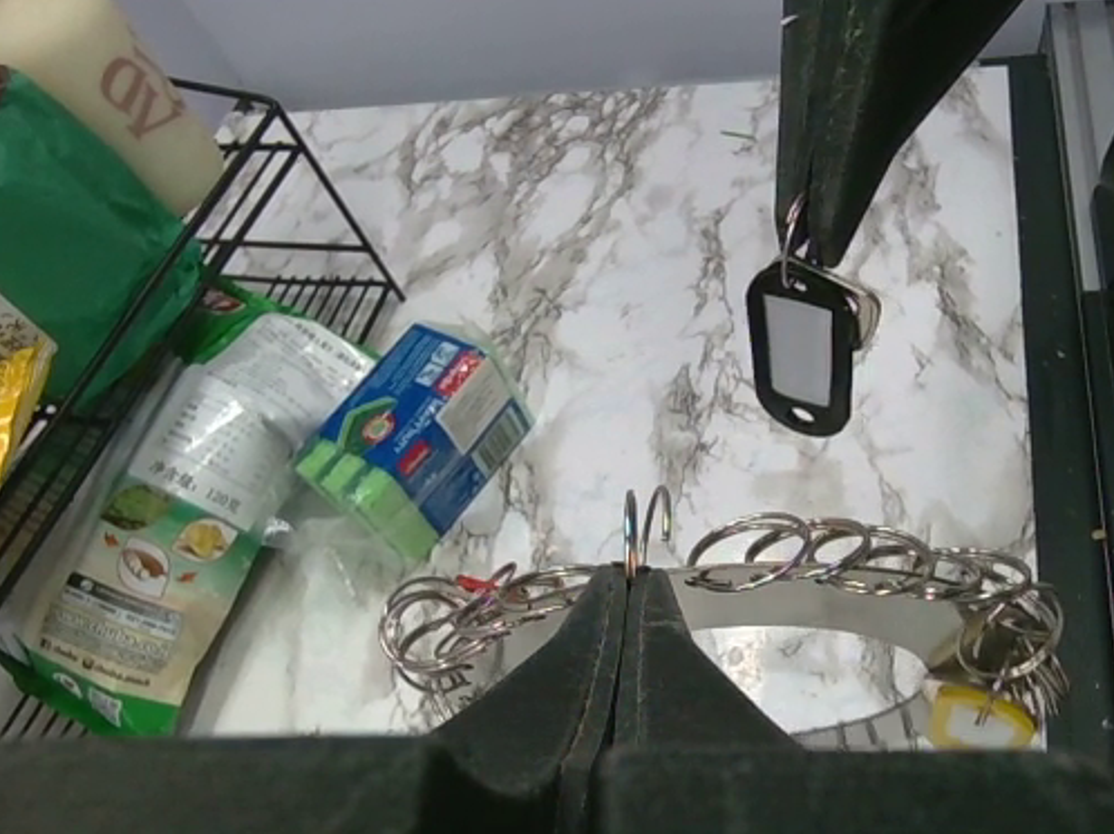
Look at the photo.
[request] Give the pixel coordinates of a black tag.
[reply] (x=799, y=347)
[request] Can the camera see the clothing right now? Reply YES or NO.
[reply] NO
